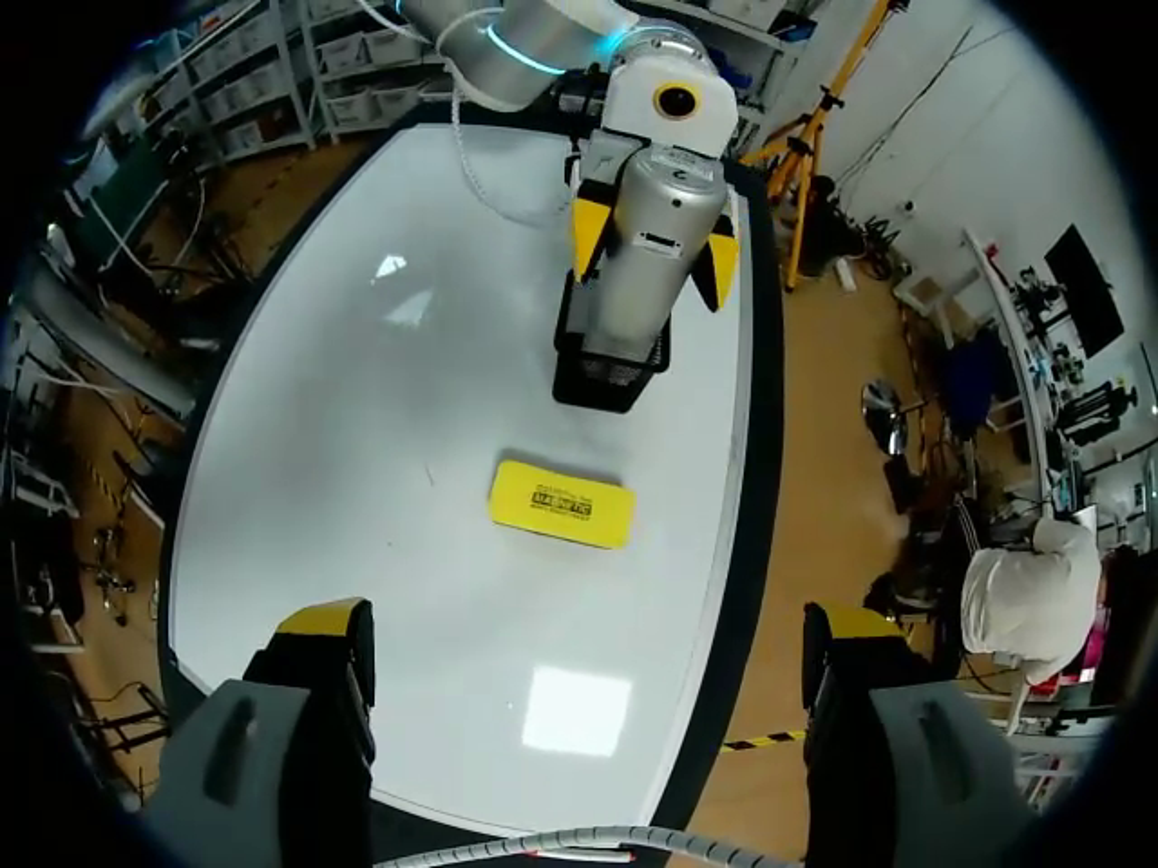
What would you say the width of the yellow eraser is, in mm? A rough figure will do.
47
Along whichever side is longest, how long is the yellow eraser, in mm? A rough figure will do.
108
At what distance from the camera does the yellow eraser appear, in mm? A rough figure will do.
285
